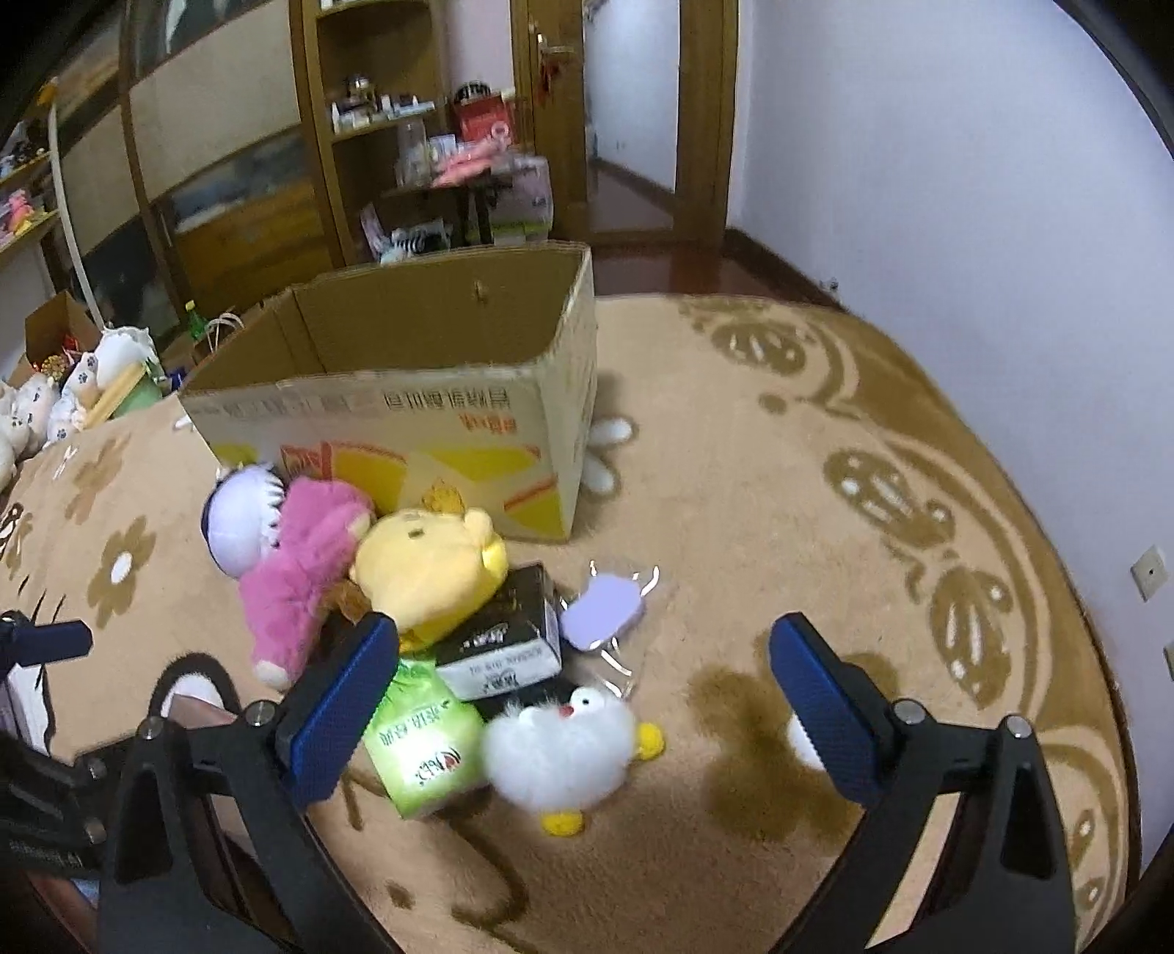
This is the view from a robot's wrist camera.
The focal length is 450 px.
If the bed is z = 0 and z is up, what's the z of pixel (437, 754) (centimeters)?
2.8

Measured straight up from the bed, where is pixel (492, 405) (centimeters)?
9.5

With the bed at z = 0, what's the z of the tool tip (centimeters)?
8.4

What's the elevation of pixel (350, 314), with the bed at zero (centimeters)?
7.6

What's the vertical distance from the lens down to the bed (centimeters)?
20.6

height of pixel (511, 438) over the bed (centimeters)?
7.8

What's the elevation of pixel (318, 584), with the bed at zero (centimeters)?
4.3

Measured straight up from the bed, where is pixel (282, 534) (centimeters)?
4.9

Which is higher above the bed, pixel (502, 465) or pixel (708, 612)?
pixel (502, 465)

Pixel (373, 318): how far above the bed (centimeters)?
6.9

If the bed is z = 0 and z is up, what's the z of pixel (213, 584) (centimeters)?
0.0

